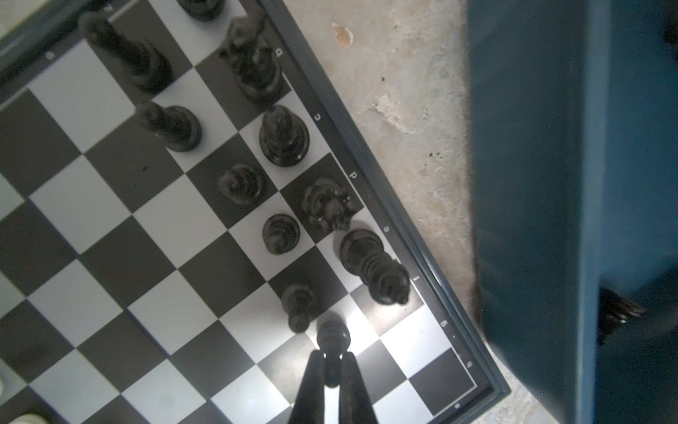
Of the neighbour at x=298, y=303 and the surface at x=594, y=42, the more remote from the camera is the neighbour at x=298, y=303.
In camera coordinates, the tiny black pawn at x=333, y=336 has a depth of 0.108 meters.
The camera sees the checked board at x=176, y=220 at a depth of 0.102 meters.
Relative to the camera, the surface at x=587, y=236 sits at a depth of 0.066 meters.
The Euclidean distance from the neighbour at x=298, y=303 to the tiny black pawn at x=333, y=336 measures 0.022 meters.
